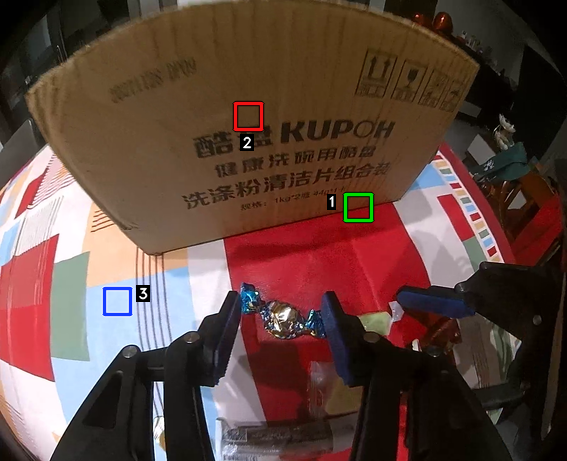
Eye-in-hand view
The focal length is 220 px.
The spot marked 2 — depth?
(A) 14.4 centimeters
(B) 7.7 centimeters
B
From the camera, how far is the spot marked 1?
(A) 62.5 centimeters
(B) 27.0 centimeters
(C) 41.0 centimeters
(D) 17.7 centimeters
D
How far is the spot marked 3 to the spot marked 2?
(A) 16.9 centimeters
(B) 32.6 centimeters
A
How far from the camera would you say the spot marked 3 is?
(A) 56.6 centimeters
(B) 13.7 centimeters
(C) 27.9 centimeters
B
